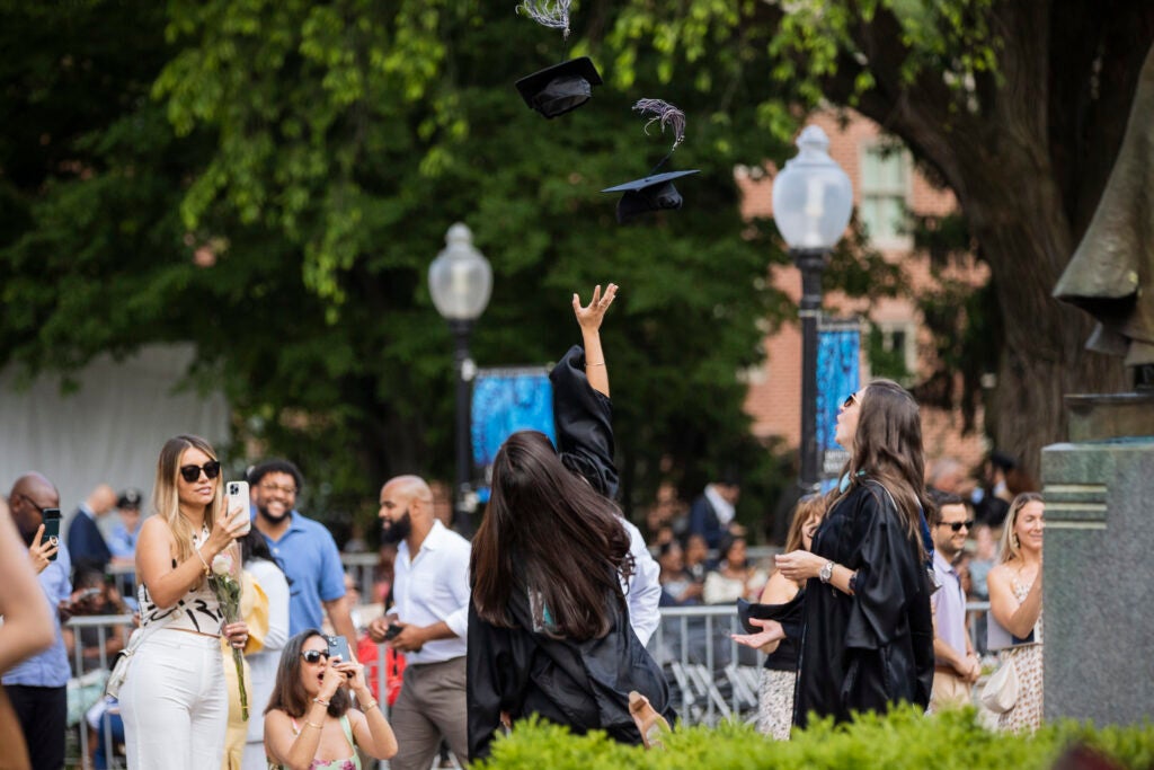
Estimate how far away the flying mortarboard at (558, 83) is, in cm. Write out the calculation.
Endpoints: (525, 103), (599, 73)
Physical span ≈ 32.2 cm
Apparent span = sqrt((599 - 525)^2 + (103 - 73)^2) = 80 px
Focal length ≈ 3080 px
Depth = focal length * physical span / apparent span = 3080 * 32.2 / 80 = 1239.7 cm
